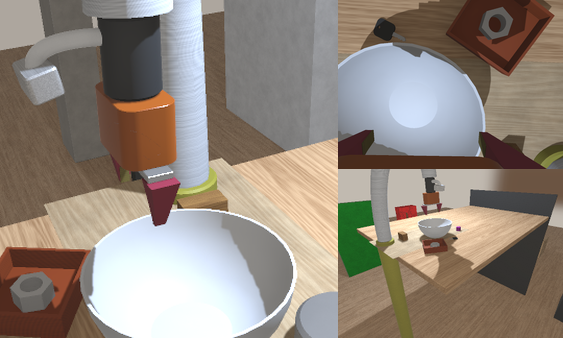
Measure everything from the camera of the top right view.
The side-to-side move that centers the gripper on the nut seen at (x=503, y=19) is 10 centimeters to the right.
In this camera frame, the fingers aim at the nut seen at (x=503, y=19) once they move up.
Along where the gripper points, the separation between its tips and the nut seen at (x=503, y=19) is 13 centimeters.
